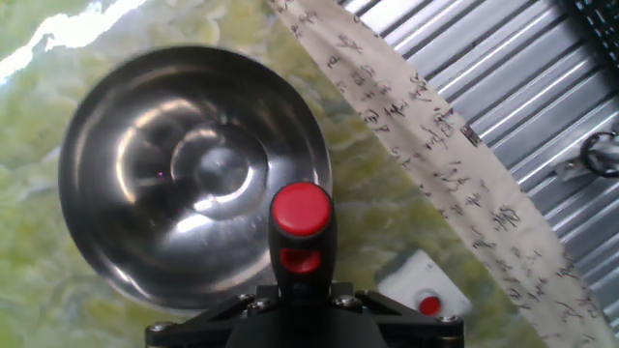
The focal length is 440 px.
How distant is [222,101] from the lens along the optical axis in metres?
0.50

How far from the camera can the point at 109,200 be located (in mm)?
487

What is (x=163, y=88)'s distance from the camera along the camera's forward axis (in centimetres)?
47.1

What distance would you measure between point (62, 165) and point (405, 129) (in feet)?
1.27

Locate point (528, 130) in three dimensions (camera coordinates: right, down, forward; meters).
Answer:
(0.282, -0.052, 0.573)

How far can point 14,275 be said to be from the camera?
58.5cm

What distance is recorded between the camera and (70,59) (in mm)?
560

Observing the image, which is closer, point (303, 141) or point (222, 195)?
point (303, 141)

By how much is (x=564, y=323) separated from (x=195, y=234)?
1.644 ft

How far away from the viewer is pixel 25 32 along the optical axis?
1.826ft

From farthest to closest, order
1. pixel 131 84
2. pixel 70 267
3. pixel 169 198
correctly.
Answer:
pixel 70 267 > pixel 169 198 > pixel 131 84

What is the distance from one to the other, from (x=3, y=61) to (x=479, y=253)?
2.188 feet

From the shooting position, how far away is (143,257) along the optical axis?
498 millimetres

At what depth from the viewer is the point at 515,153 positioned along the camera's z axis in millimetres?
575

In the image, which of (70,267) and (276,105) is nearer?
(276,105)

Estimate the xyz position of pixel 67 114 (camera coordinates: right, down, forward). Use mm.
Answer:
(-316, -71, 566)

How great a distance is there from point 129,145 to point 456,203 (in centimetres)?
40.2

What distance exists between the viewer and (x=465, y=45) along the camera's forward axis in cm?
56.3

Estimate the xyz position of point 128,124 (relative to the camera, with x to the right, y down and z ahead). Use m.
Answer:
(-0.201, -0.050, 0.478)

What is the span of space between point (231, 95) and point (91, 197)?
0.19m

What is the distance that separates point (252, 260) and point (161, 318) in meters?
0.18

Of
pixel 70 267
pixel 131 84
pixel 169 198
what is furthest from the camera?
pixel 70 267

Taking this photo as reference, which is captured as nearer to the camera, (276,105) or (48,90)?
(276,105)
